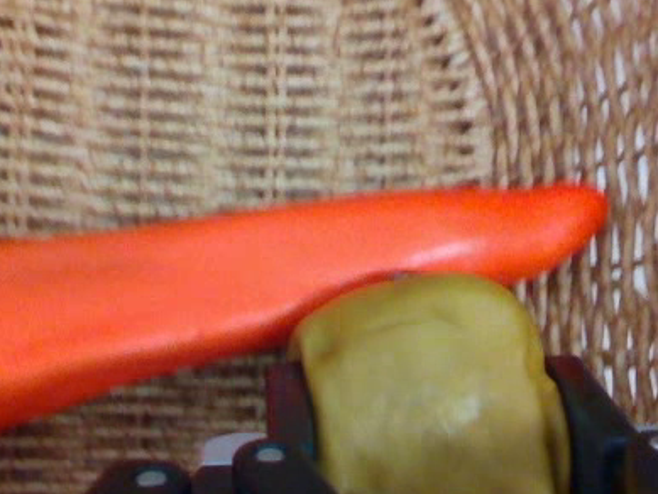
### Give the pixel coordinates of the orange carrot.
<141, 308>

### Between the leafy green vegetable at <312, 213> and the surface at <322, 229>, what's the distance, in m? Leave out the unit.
not found

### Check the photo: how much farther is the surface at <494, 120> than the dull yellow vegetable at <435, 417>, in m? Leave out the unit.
0.080

